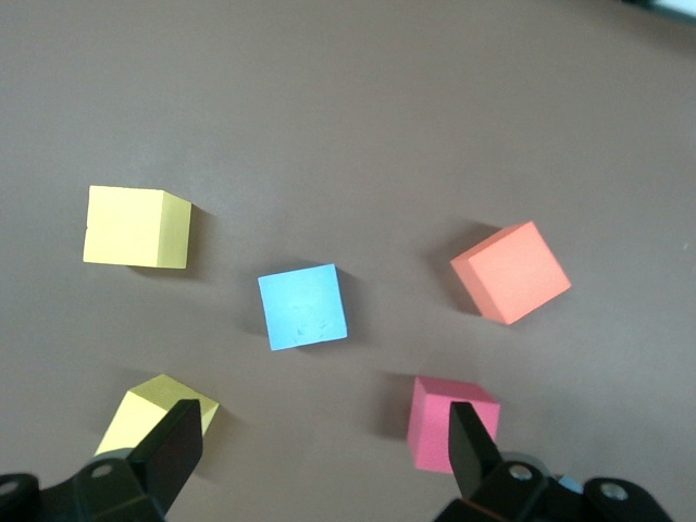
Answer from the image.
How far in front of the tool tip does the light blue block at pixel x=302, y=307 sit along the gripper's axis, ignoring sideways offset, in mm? 169 mm
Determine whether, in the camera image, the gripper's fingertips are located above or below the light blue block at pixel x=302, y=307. below
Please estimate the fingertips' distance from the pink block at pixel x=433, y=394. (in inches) 7.6 in
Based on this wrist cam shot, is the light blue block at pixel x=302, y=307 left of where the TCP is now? yes
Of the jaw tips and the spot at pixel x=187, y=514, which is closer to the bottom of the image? the spot at pixel x=187, y=514
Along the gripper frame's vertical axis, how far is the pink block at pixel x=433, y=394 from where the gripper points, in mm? down: 55 mm
